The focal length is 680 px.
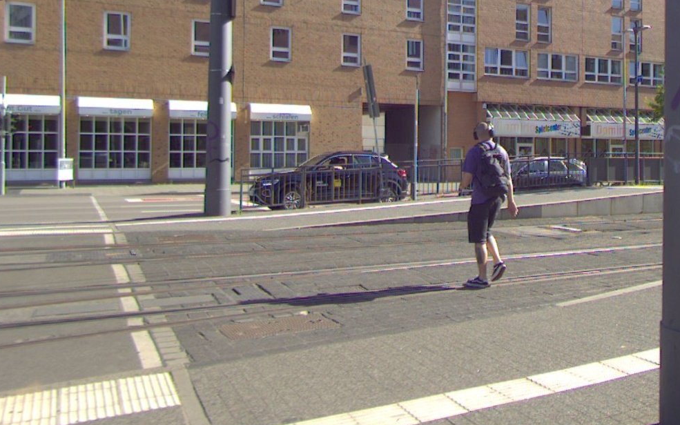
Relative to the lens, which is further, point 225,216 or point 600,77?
point 600,77

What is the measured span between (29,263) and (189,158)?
27.5 m

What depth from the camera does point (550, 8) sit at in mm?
41050

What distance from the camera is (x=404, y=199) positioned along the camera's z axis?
15.9 m

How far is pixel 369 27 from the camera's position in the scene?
1463 inches

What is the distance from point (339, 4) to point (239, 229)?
2688 centimetres

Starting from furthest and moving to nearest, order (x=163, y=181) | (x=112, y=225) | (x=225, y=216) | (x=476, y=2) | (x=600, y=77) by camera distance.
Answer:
(x=600, y=77) → (x=476, y=2) → (x=163, y=181) → (x=225, y=216) → (x=112, y=225)

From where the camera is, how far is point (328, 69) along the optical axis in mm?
36506

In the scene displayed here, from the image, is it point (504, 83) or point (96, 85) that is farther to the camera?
point (504, 83)

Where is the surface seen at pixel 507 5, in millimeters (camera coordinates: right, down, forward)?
(10238, -12211, 39997)

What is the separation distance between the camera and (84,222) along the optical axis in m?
13.5

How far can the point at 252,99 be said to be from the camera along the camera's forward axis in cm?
3529

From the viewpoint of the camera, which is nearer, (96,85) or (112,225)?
(112,225)

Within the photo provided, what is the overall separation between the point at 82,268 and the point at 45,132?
26.5 meters

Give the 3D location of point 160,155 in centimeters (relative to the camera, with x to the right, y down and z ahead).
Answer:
(-845, -270, 3405)

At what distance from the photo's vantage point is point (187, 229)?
12.1 m

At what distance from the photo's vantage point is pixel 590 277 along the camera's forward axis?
7500 millimetres

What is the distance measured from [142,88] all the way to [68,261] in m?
25.9

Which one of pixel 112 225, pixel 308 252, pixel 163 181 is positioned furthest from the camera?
pixel 163 181

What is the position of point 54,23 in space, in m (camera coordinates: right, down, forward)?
(-12.65, -8.25, 32.05)

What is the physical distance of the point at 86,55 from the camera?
107ft

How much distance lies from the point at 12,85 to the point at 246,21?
10.7 m

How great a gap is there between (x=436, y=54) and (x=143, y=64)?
1587 centimetres
